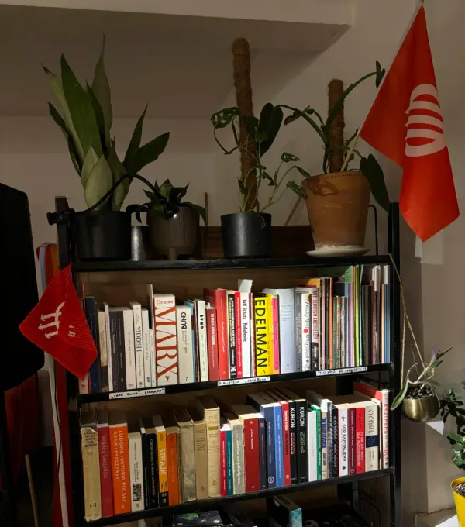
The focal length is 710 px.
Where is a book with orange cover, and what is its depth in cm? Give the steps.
Position in the image: (120, 462)
Opposite edges: (117, 411), (122, 513)
Size in the image = sqrt((122 - 117)**2 + (513 - 411)**2) = 102 px
Actual size ~ 24.5 cm
Distance from the camera = focal length * actual size / size in the image = 710 * 24.5 / 102 = 170.5 cm
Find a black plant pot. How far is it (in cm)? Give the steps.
Position in the image: (102, 235)
Opposite edges: (73, 232), (130, 238)
Size in the image = sqrt((130 - 73)**2 + (238 - 232)**2) = 57 px
Actual size ~ 13.3 cm
Distance from the camera = focal length * actual size / size in the image = 710 * 13.3 / 57 = 165.7 cm
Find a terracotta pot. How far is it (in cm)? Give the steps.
Position in the image: (338, 209)
Opposite edges: (337, 172), (339, 246)
Size in the image = sqrt((339 - 337)**2 + (246 - 172)**2) = 74 px
Actual size ~ 18.9 cm
Distance from the camera = focal length * actual size / size in the image = 710 * 18.9 / 74 = 181.3 cm
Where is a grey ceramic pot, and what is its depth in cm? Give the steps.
Position in the image: (174, 232)
Opposite edges: (150, 237), (198, 227)
Size in the image = sqrt((198 - 150)**2 + (237 - 227)**2) = 49 px
Actual size ~ 12.0 cm
Distance from the camera = focal length * actual size / size in the image = 710 * 12.0 / 49 = 173.9 cm
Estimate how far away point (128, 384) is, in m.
1.707
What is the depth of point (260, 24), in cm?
212.6
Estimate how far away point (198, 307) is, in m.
1.758
